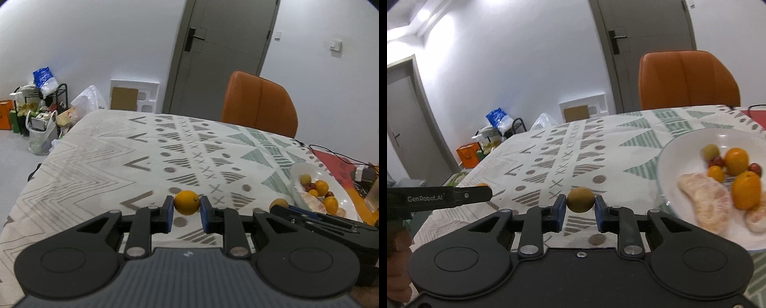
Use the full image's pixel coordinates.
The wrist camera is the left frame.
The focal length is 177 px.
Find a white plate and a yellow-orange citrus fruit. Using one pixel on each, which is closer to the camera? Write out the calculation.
White plate: pixel (305, 168), depth ≈ 33.6 cm
Yellow-orange citrus fruit: pixel (187, 202), depth ≈ 13.5 cm
Depths: 13.5 < 33.6
Closer: yellow-orange citrus fruit
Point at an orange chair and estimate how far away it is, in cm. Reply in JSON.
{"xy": [259, 104], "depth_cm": 76.8}
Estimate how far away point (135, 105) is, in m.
1.51
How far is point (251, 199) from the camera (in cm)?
26.7
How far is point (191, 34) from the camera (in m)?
1.25
